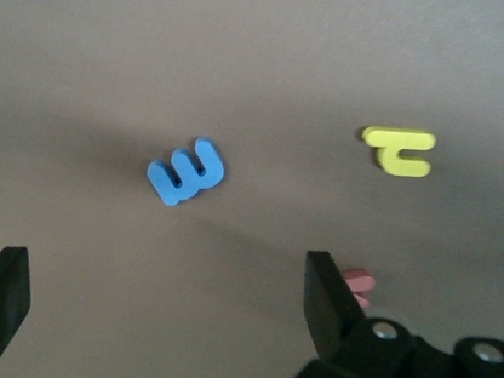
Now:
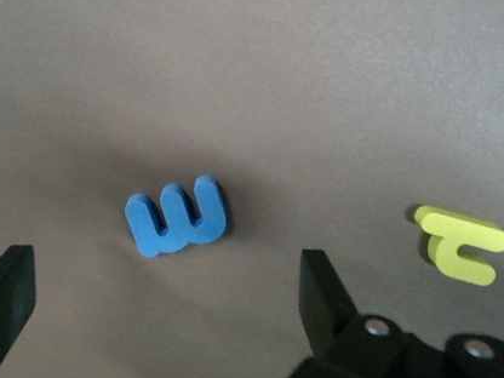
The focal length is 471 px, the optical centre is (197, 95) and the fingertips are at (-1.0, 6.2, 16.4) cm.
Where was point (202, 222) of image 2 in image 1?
[206, 172]
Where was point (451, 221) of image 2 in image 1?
[389, 134]
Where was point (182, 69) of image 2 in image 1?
[167, 62]
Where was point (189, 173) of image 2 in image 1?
[189, 138]
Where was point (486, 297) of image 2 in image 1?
[427, 185]
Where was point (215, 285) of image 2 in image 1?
[224, 216]
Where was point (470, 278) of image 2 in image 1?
[412, 173]
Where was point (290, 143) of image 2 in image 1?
[259, 101]
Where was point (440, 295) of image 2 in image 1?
[392, 190]
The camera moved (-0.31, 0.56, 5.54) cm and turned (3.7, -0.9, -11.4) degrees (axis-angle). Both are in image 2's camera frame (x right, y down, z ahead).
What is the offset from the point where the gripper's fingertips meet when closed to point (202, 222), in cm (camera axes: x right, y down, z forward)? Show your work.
Match in image 1: (206, 172)
Lens distortion: small
Without the rotation = (206, 172) rotated by (-3.7, 0.9, 11.4) degrees = (195, 204)
Disparity in y = 204 - 222 = -18 px
Pixels from centre = 204 - 95 = 109 px
Depth = (focal length * move down - pixels from centre * move ahead) / disparity = (471 * 0.56 - 109 * 5.54) / (-18) = (263.76 - 603.86) / (-18) = -340.1 / (-18) = 18.9 cm
Right of the camera = (x - centre x) * depth / focal length = (202 - 197) * 18.9 / 471 = 0.2 cm
Down from the camera = (y - centre y) * depth / focal length = (222 - 95) * 18.9 / 471 = 5.1 cm
Offset = (right, down, depth) - fingertips = (0.2, 5.1, 18.9) - (-1.0, 6.2, 16.4) = (1.2, -1.1, 2.5) cm
Between the fingers? no
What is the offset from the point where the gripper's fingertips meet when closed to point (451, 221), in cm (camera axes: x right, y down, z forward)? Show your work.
Match in image 1: (389, 134)
Lens distortion: small
Without the rotation = (389, 134) rotated by (-3.7, 0.9, 11.4) degrees = (385, 204)
Disparity in x = 385 - 451 = -66 px
Pixels from centre = 385 - 197 = 188 px
Depth = (focal length * move right - pixels from centre * move ahead) / disparity = (471 * (-0.31) - 188 * 5.54) / (-66) = (-146.01 - 1041.52) / (-66) = -1187.53 / (-66) = 18.0 cm
Right of the camera = (x - centre x) * depth / focal length = (451 - 197) * 18.0 / 471 = 9.7 cm
Down from the camera = (y - centre y) * depth / focal length = (221 - 95) * 18.0 / 471 = 4.8 cm
Offset = (right, down, depth) - fingertips = (9.7, 4.8, 18.0) - (-1.0, 6.2, 16.4) = (10.7, -1.4, 1.6) cm
Between the fingers? no
